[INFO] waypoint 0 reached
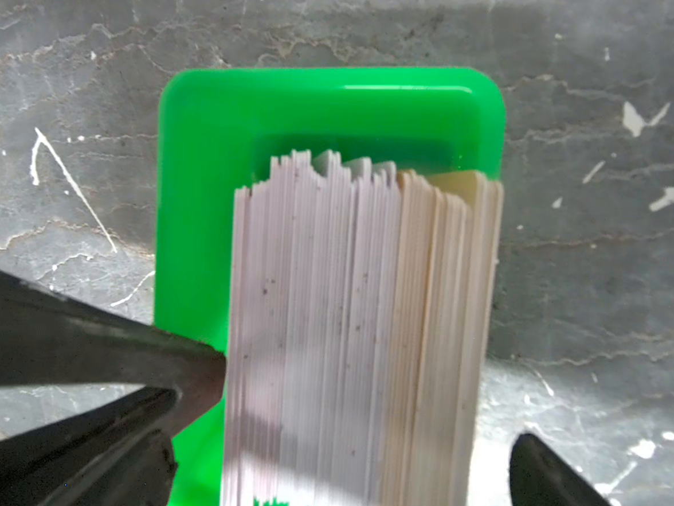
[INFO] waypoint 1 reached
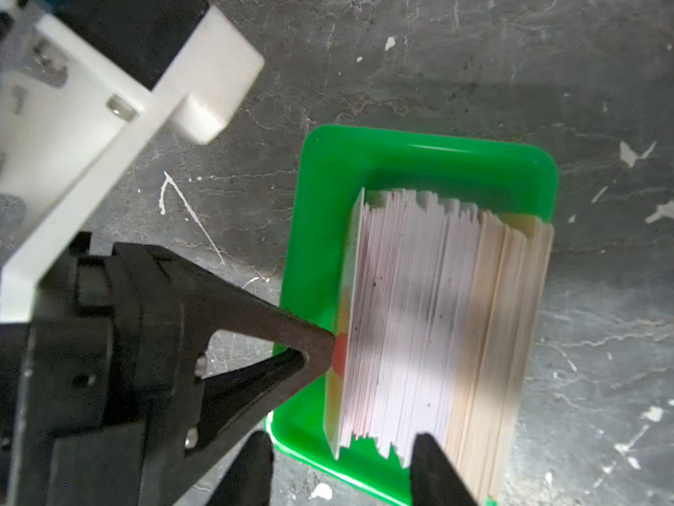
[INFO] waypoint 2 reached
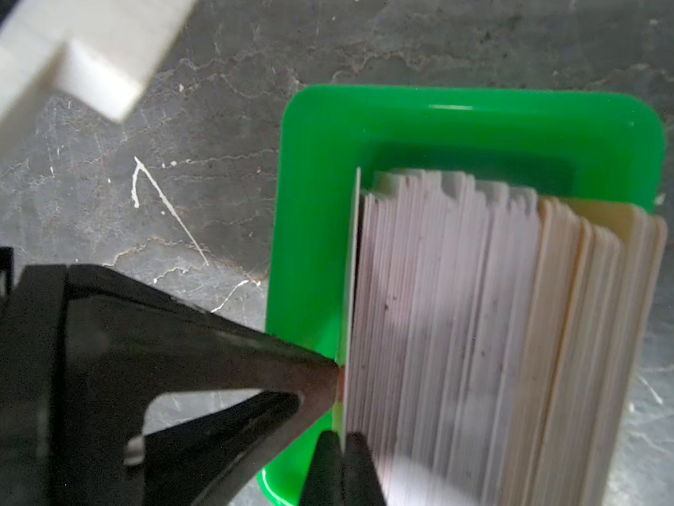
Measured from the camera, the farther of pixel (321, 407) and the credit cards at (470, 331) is pixel (321, 407).
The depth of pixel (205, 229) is 7.5 in.
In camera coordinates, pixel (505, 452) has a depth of 3.6 in.
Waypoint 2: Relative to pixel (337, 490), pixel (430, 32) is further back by 2.3 in.
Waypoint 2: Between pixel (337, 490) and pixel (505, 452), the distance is 1.7 in.
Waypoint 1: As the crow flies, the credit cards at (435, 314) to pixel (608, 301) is 3.1 in.
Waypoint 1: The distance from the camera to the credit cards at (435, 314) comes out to 5.2 in.
